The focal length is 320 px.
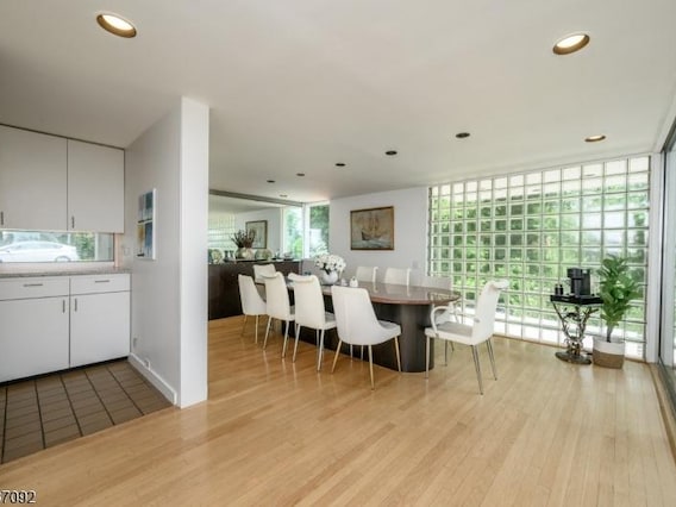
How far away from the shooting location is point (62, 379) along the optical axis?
2.93m

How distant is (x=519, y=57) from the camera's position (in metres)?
1.71

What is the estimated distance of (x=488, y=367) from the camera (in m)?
3.15

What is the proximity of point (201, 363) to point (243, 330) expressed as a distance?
89.3 inches

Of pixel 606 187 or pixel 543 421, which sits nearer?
pixel 543 421

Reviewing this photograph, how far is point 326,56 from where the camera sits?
1.77m

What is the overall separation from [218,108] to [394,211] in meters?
3.80

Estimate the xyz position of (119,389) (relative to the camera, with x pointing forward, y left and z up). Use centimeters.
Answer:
(271, 180, -113)

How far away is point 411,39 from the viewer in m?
1.60

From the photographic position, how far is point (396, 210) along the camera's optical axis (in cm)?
569

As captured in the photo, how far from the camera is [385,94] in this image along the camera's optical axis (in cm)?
219

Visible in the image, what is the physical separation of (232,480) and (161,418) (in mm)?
903

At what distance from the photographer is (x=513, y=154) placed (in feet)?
11.4

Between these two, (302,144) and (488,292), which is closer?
(488,292)

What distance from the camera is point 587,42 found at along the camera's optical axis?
1.56 meters

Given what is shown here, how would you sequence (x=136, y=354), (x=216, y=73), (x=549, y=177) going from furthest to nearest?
(x=549, y=177) → (x=136, y=354) → (x=216, y=73)

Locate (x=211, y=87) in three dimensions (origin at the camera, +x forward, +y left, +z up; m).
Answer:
(2.17, 0.85, 1.12)

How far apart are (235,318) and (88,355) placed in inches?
97.2

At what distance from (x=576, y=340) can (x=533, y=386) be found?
1.17m

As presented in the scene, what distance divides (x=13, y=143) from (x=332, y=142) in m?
2.81

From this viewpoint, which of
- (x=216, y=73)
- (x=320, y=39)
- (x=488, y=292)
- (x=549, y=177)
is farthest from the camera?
(x=549, y=177)

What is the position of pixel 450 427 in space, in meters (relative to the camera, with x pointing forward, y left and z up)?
(2.07, -0.75, -1.16)

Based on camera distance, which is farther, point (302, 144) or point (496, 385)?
point (302, 144)
